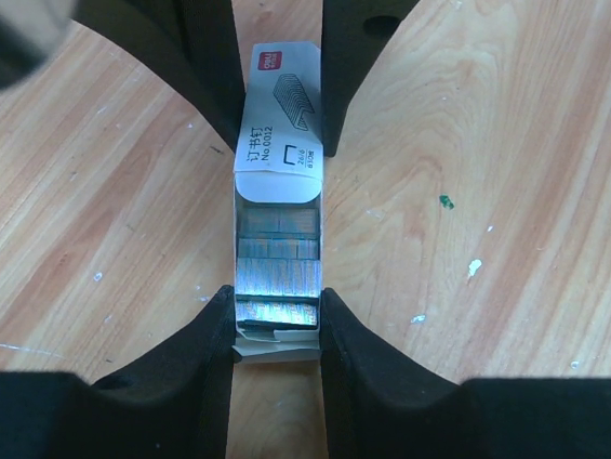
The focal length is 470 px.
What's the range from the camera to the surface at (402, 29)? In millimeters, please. 203 mm.
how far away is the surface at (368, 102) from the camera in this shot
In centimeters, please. 18.8 cm.
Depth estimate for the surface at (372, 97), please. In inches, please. 7.4 in.
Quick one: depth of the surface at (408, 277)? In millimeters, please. 157 mm.
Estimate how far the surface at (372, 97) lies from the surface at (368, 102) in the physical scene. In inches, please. 0.1 in.
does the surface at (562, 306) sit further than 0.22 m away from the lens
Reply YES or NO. NO.
